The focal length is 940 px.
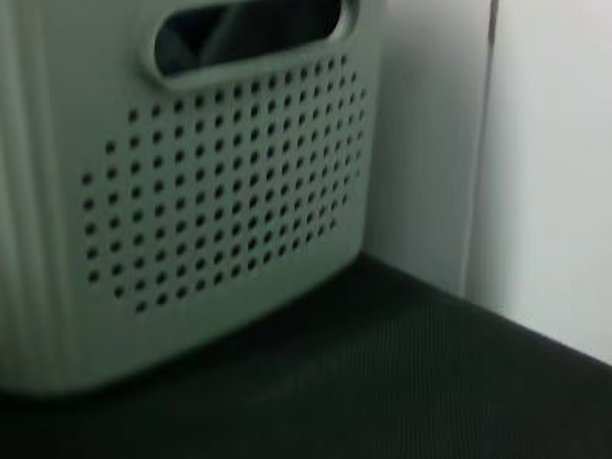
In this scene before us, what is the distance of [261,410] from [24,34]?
0.616ft

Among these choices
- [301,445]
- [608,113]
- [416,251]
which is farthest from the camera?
[416,251]

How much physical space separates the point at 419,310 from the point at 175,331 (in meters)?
0.145

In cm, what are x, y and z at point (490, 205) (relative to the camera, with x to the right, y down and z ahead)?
(10.1, -1.3, 52.4)

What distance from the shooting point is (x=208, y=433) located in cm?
39.0

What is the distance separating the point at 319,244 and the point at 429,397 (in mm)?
107

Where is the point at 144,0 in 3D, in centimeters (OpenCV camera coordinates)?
(-5.8, -8.2, 34.3)

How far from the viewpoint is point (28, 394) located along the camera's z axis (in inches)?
15.07

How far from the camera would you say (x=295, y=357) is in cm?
45.0

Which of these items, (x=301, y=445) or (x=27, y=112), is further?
(x=301, y=445)

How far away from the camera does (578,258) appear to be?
49.3 centimetres

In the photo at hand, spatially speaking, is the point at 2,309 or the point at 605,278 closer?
the point at 2,309

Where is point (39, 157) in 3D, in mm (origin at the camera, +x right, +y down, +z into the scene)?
(-95, -26, 334)

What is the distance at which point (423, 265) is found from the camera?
22.38 inches

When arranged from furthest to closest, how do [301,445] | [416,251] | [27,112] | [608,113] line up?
1. [416,251]
2. [608,113]
3. [301,445]
4. [27,112]

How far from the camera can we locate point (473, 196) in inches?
20.86

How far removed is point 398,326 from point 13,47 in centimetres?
25.1

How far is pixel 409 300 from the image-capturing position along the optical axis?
51.3 cm

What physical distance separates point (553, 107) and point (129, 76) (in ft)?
0.758

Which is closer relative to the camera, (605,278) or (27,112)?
(27,112)

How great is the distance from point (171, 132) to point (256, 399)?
126 millimetres

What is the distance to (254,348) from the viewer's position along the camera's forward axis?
45.6 cm

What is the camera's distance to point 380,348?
0.464 m
